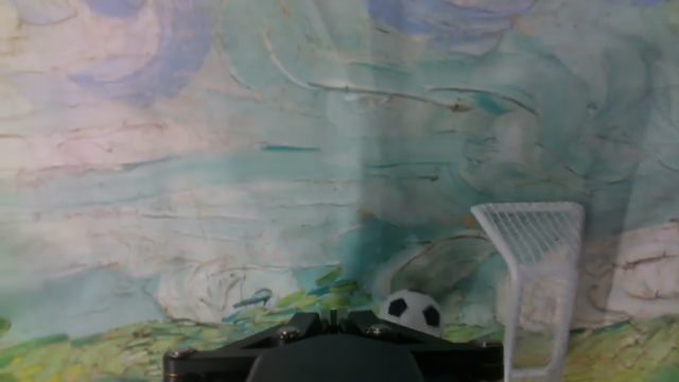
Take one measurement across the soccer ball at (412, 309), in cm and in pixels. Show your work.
Physical span ≈ 3.0 cm
Opposite edges: (385, 300), (440, 318)
Span in pixels = √((440 − 385)² + (318 − 300)²) = 58 px
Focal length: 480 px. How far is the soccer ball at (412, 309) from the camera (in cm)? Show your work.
Depth = focal length × physical span / span in pixels = 480 × 3.0 / 58 = 24.8 cm
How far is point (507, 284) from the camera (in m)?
0.26
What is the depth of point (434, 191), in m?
0.24
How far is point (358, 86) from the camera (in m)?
0.22
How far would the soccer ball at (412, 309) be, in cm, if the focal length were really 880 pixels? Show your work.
Depth = focal length × physical span / span in pixels = 880 × 3.0 / 58 = 45.5 cm
